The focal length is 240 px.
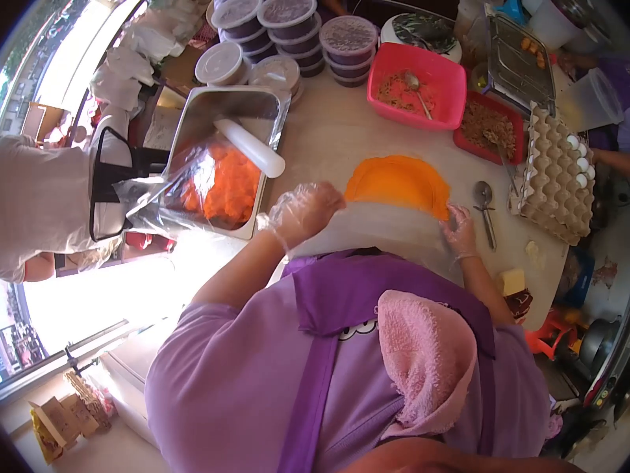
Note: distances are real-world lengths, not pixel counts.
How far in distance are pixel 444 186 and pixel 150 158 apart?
0.95 m

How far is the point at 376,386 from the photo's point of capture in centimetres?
13.3

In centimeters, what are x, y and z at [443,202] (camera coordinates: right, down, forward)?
(31.3, -8.6, 52.6)

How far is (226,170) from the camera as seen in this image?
0.45 meters

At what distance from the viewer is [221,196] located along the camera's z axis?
0.46 m

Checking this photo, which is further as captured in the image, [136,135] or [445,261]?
[136,135]

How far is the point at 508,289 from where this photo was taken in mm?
464

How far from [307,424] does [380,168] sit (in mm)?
541

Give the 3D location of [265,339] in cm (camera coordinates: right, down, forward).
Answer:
(-4.1, 8.4, 18.2)

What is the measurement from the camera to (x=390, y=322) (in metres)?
0.16

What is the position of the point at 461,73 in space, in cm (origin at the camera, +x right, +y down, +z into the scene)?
(32.5, -37.6, 37.9)

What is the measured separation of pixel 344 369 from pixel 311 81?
642 mm

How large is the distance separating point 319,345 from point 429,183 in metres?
0.50

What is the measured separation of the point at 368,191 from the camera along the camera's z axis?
553 mm

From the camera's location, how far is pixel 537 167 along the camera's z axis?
1.200 feet

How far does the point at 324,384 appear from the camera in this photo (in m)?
0.14

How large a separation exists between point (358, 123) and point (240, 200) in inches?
13.46

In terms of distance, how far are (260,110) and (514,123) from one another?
66.5 centimetres

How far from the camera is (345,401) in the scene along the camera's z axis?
0.13 meters

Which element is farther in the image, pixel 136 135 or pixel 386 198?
pixel 136 135
